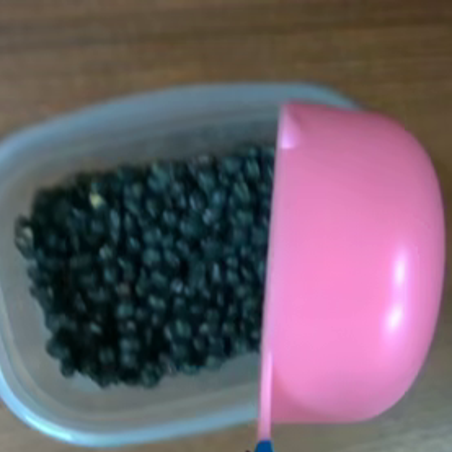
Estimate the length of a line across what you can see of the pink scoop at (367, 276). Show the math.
Actual size ≈ 3.1 cm
Opposite edges: (268, 269), (441, 282)
Size in pixels = √((441 - 268)² + (282 - 269)²) = 173 px
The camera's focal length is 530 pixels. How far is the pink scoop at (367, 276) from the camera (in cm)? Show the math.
Depth = focal length · actual size / size in pixels = 530 · 3.1 / 173 = 9.5 cm
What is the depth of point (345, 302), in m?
0.09
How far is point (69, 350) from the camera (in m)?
0.21
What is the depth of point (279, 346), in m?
0.09
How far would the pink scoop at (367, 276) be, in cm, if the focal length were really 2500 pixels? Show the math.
Depth = focal length · actual size / size in pixels = 2500 · 3.1 / 173 = 44.8 cm
